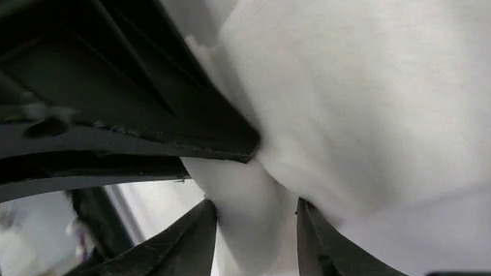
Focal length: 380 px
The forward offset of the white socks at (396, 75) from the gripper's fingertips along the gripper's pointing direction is 0.7 cm.
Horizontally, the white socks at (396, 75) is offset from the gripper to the right.
